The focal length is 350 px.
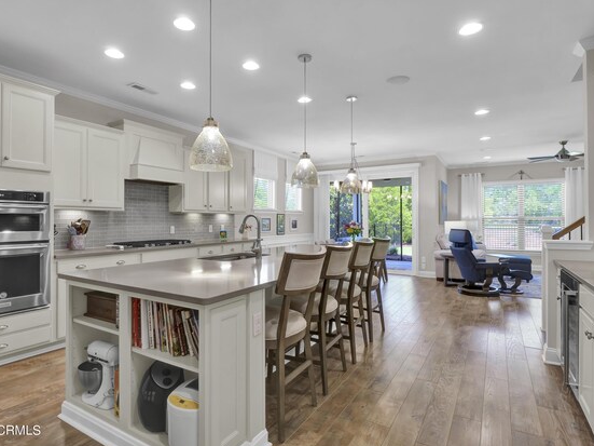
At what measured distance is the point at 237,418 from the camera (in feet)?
5.91

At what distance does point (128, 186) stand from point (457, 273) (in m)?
5.99

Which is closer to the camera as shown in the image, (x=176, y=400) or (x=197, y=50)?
(x=176, y=400)

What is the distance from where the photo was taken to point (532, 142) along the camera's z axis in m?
6.75

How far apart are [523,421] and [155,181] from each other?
4.42 meters

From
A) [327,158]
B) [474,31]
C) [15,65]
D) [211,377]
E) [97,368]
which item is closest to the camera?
[211,377]

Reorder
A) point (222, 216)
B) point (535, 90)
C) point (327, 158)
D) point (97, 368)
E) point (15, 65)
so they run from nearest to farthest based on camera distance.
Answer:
1. point (97, 368)
2. point (15, 65)
3. point (535, 90)
4. point (222, 216)
5. point (327, 158)

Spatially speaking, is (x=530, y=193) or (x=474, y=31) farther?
(x=530, y=193)

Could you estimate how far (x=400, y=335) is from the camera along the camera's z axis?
3.84 meters

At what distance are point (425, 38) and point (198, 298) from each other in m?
2.71

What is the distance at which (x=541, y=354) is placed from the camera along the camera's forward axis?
331 centimetres

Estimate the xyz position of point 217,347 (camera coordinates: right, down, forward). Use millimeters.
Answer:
(-375, 581, 1654)

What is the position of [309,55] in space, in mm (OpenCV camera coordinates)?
(114, -1495, 3158)

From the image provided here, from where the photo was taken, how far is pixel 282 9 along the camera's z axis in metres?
2.48

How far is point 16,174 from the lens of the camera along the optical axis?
303 centimetres

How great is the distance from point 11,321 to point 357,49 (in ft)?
12.4

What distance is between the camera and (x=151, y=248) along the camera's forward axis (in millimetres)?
4131

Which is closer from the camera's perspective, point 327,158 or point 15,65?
point 15,65

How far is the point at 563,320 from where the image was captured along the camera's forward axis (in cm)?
268

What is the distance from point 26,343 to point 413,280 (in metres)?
6.37

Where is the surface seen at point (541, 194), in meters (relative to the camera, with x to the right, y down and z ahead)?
(5.97, -0.69, 8.78)

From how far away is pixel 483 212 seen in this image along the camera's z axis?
30.6 feet

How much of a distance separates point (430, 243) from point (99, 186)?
636 cm
